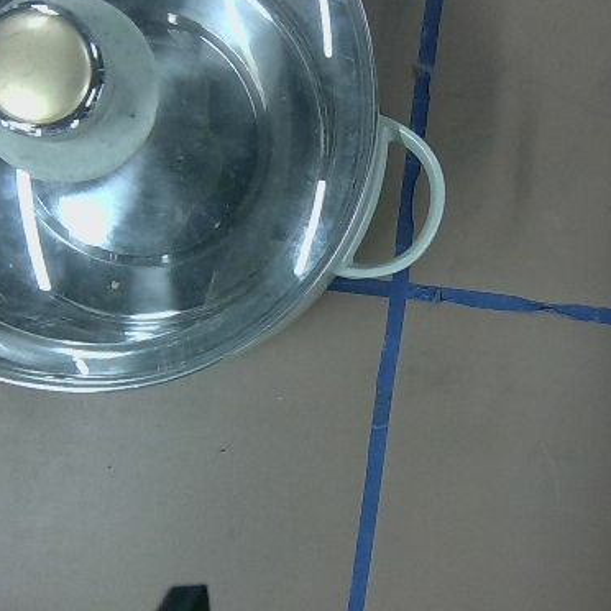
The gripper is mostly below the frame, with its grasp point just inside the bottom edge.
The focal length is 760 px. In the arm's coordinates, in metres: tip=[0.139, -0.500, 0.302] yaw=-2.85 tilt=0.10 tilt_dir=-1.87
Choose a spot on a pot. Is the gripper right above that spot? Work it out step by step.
Pot: at (120, 132)
Where the gripper would land: (375, 413)
Error right in the picture ≈ -0.099 m
Error up in the picture ≈ 0.129 m
Picture right, in the arm's axes = (cos(yaw), sin(yaw)) = (cos(-2.85), sin(-2.85)) = (-0.958, -0.287)
Picture up, in the arm's axes = (-sin(yaw), cos(yaw)) = (0.287, -0.958)
Move = error right × picture right + error up × picture up = -0.099 × (-0.958, -0.287) + 0.129 × (0.287, -0.958) = (0.132, -0.095) m
Target = tip + move = (0.139, -0.500) + (0.132, -0.095) = (0.271, -0.595) m
Length of the move = √(0.132² + (-0.095)²) = 0.163 m
Lined up (within 0.02 m)? 0.163 ≥ 0.02, so no
